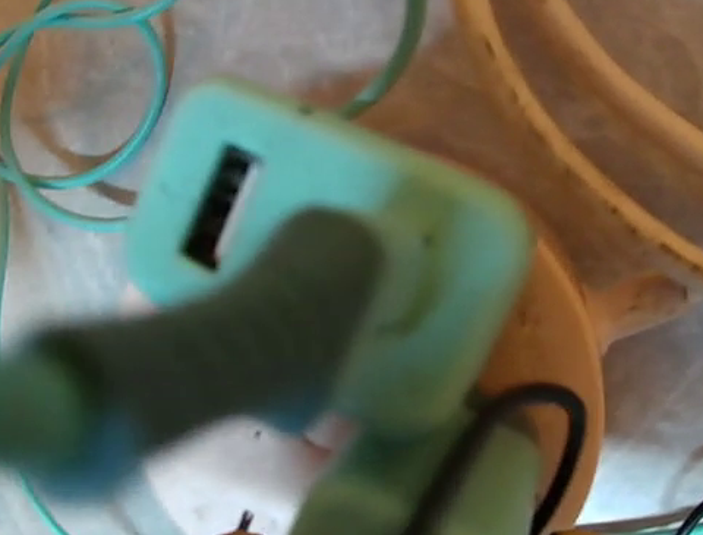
In camera coordinates, the round socket @ x=561, y=331 has a depth of 3.7 in.
The camera is separated from the spot at x=90, y=311 by 6.7 in.
The actual distance between the spot at x=637, y=484 and the round socket @ x=561, y=331 is close to 2.2 in.
The camera depth at the spot at x=249, y=12 is 5.5 in.
